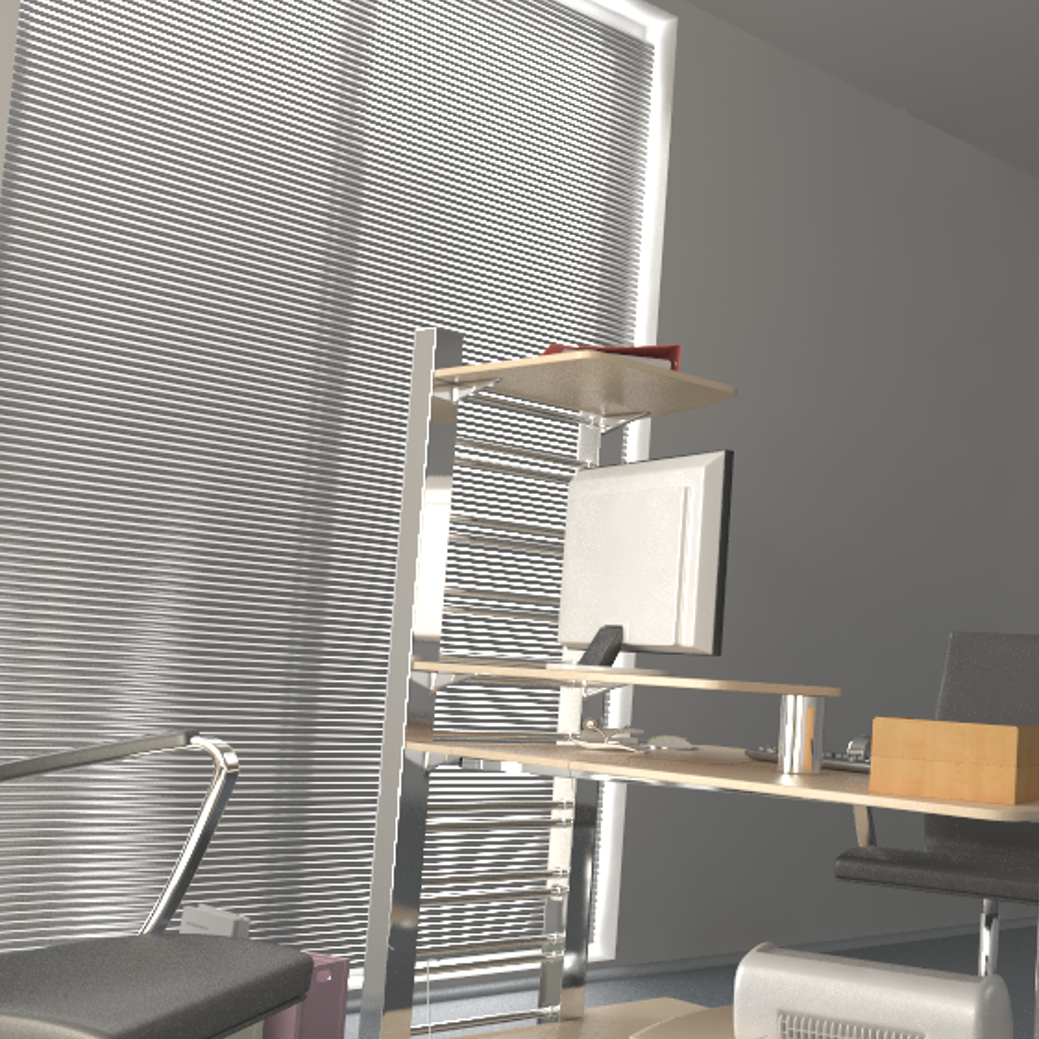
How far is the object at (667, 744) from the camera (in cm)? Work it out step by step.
Opposite edges: (644, 744), (693, 744)
Real span: about 11.1 cm
Span in the image = 693 - 644 = 49 px
Focal length: about 1640 px
Depth = focal length * real span / span in the image = 1640 * 11.1 / 49 = 371.5 cm
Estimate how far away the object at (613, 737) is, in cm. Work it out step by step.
Opposite edges: (573, 737), (645, 746)
Real span: about 15.5 cm
Span in the image = sqrt((645 - 573)^2 + (746 - 737)^2) = 73 px
Depth = focal length * real span / span in the image = 1640 * 15.5 / 73 = 348.2 cm
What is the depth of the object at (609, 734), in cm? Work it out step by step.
Opposite edges: (570, 736), (649, 749)
Real span: about 16.6 cm
Span in the image = sqrt((649 - 570)^2 + (749 - 736)^2) = 80 px
Depth = focal length * real span / span in the image = 1640 * 16.6 / 80 = 340.3 cm
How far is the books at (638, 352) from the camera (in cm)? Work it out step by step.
Opposite edges: (544, 354), (681, 355)
Real span: about 28.1 cm
Span in the image = sqrt((681 - 544)^2 + (355 - 354)^2) = 137 px
Depth = focal length * real span / span in the image = 1640 * 28.1 / 137 = 336.4 cm
